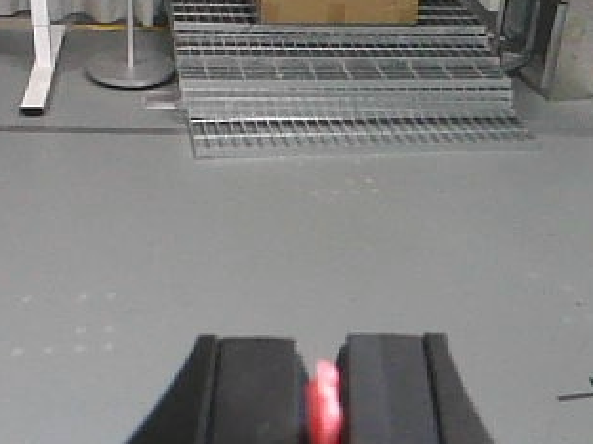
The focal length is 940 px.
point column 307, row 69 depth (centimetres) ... 261.6
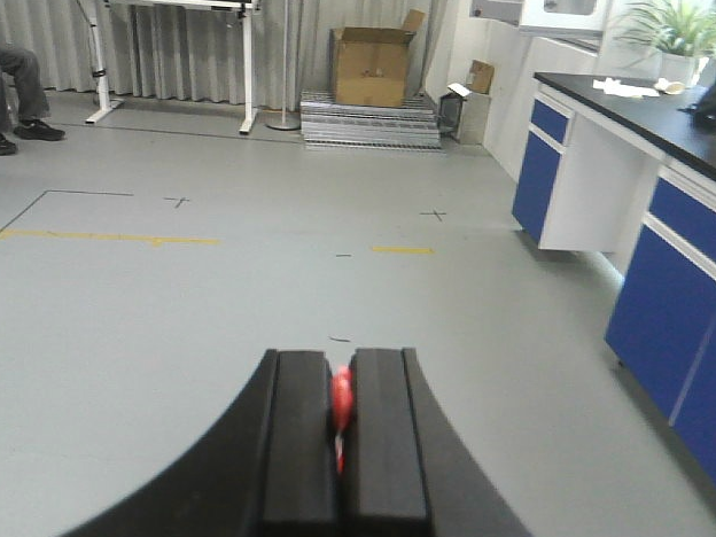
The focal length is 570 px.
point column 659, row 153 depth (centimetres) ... 158.8
